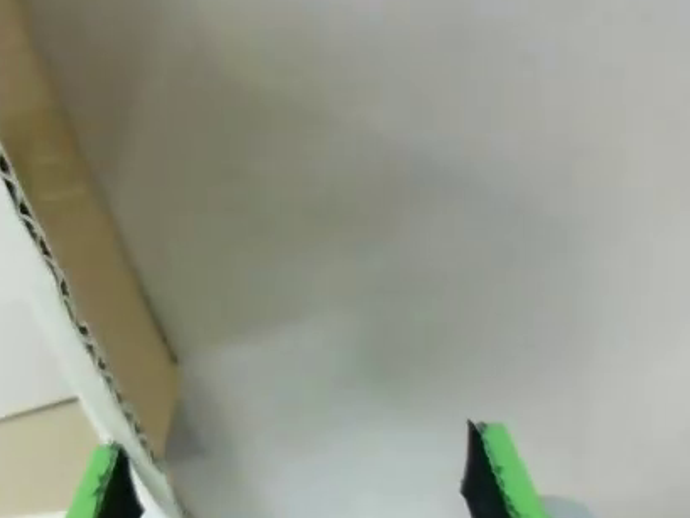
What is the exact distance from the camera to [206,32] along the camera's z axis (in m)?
0.25

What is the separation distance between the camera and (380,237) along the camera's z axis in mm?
289

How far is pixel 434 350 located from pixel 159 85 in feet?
0.61

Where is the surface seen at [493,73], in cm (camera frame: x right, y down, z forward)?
(6.7, -8.3, 26.3)

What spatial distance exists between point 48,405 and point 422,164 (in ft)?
0.78

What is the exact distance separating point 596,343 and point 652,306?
3.8 centimetres

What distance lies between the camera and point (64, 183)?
9.31 inches

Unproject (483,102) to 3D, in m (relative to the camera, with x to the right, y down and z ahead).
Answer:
(0.063, -0.071, 0.268)

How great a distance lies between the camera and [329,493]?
13.76 inches

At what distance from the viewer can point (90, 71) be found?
9.74 inches

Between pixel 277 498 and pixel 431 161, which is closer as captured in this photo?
pixel 431 161

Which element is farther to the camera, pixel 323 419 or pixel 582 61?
pixel 323 419

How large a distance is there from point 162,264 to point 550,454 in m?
0.25

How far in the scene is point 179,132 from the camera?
0.26 metres

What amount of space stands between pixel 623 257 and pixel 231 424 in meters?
0.23

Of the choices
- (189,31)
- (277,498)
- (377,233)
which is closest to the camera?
(189,31)

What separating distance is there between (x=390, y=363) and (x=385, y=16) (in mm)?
171

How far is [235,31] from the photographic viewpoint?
0.25 m

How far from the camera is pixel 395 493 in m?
0.35

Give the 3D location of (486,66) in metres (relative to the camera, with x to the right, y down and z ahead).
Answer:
(0.064, -0.086, 0.262)

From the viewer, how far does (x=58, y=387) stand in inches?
11.84

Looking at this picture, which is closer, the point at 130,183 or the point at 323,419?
the point at 130,183

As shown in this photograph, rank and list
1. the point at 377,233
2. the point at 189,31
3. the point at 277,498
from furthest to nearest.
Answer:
the point at 277,498, the point at 377,233, the point at 189,31
